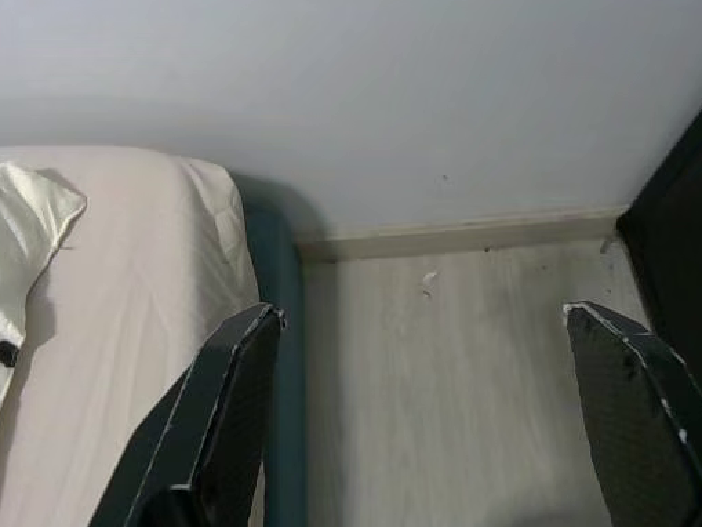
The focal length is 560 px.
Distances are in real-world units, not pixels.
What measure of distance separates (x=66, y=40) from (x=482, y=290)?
2.005 feet

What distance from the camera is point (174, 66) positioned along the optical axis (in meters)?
0.523

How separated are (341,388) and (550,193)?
0.399 meters

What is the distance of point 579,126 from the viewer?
0.631 metres

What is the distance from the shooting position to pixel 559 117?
0.615 metres

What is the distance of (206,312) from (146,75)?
0.233m

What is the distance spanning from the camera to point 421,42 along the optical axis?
509mm

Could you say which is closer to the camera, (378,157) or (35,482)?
(35,482)

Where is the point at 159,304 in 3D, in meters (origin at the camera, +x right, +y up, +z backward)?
(-0.149, -0.032, -0.455)

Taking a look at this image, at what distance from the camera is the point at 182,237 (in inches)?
19.13

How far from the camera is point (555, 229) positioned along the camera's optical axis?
2.743 feet

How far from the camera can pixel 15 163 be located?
0.485 meters

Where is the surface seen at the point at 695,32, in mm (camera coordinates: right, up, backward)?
(321, 215, -510)

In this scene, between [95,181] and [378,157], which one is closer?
[95,181]

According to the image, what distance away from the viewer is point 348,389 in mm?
807

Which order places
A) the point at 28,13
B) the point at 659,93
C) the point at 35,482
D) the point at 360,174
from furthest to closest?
the point at 360,174
the point at 659,93
the point at 28,13
the point at 35,482

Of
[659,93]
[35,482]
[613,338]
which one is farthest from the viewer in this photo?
[659,93]

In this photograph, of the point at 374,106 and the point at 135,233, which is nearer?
the point at 135,233

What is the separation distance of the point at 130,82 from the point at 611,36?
44.7 centimetres

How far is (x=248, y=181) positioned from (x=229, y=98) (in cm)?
14.7

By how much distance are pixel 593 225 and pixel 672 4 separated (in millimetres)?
395

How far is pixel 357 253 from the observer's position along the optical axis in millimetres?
863

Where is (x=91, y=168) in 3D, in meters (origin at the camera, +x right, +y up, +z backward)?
(-0.230, 0.084, -0.519)
